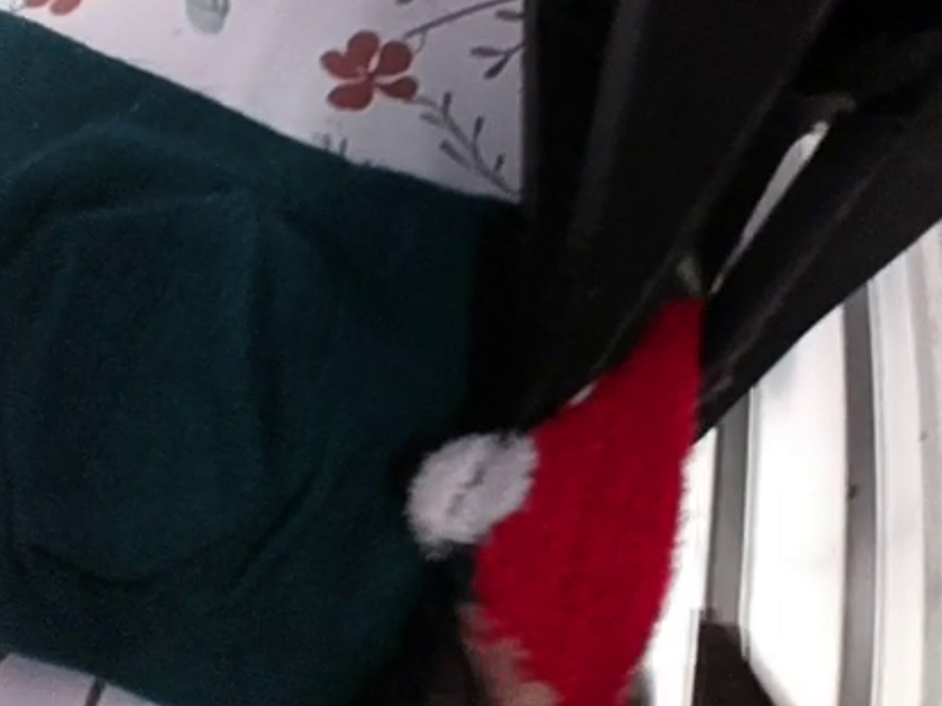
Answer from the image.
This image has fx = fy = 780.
how far forward must the claw go to be level with the white pompom

0.2 in

What's the forward offset of the teal fabric located at [167, 335] from the fingertips along the tool axis?

0.7 in

gripper axis vs the teal fabric located at [167, 335]: inside 2 in? Answer yes or no.

No

How far is the white pompom displaced vertically from the end effector's aim, in the end effector frame?

1.1 in up

Am I to the right of the white pompom, meaning I should slide left? Answer yes or no.

Yes

